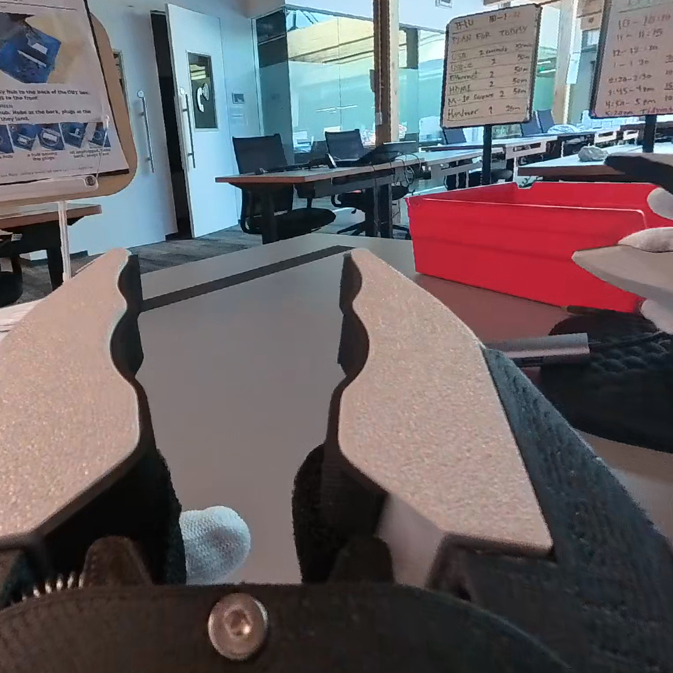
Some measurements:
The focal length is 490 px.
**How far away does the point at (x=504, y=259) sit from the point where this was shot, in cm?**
About 57.2 cm

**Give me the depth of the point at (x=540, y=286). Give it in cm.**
About 55.2 cm

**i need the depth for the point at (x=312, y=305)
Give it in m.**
About 0.570 m

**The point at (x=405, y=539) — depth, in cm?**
About 7.1 cm

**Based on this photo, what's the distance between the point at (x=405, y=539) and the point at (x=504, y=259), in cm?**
About 54.0 cm

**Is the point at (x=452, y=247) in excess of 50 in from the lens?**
No

